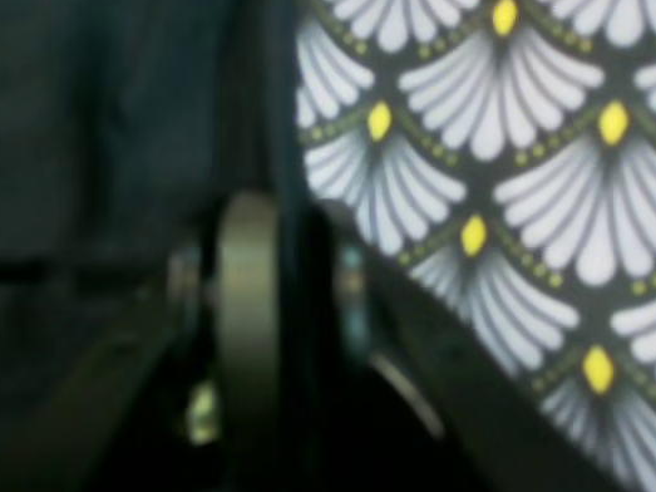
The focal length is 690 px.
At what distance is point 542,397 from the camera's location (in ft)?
0.36

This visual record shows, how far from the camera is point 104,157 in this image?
138 mm

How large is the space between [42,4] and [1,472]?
0.395ft

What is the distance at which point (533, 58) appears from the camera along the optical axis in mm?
126

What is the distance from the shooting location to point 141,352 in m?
0.08

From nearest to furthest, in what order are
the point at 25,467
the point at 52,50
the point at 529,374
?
the point at 25,467, the point at 529,374, the point at 52,50

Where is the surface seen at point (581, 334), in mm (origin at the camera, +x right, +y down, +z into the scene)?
(40, 14, 112)

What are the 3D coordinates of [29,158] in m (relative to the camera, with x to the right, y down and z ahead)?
(-0.062, -0.018, 0.142)

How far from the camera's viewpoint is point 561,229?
117 millimetres

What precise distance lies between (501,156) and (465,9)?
2.9cm

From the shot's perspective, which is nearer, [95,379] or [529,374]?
[95,379]

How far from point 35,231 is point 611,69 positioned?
0.366ft

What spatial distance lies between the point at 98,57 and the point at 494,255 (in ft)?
0.30

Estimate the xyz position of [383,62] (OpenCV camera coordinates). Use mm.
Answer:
(10, -34, 131)

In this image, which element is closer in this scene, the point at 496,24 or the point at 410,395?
the point at 410,395

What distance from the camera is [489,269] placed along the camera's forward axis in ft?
0.39

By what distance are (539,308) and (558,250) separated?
0.033 feet

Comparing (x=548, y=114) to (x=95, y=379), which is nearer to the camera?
(x=95, y=379)

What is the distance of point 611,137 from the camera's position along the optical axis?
0.12 m

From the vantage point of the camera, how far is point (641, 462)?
10.5 cm

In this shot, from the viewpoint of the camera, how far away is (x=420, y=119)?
0.13 meters

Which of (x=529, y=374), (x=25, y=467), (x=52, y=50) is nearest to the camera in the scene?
(x=25, y=467)
